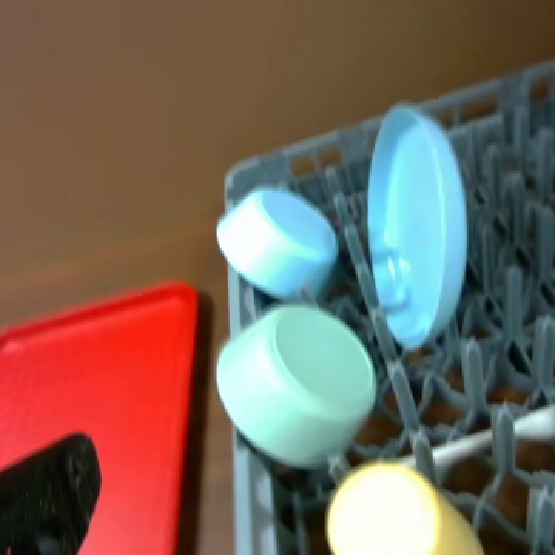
Judging by the image, how wide do you think the cup at [295, 364] is (centimeters)? Digits only.
Answer:
10.5
Say which is nearer to the lens: the red tray at [85, 370] or the cup at [295, 364].
Answer:
cup
